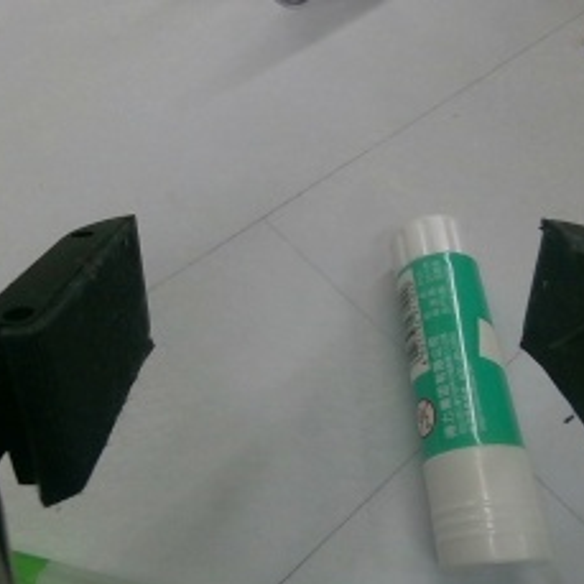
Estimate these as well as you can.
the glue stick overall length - 0.09 m
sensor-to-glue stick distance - 0.14 m
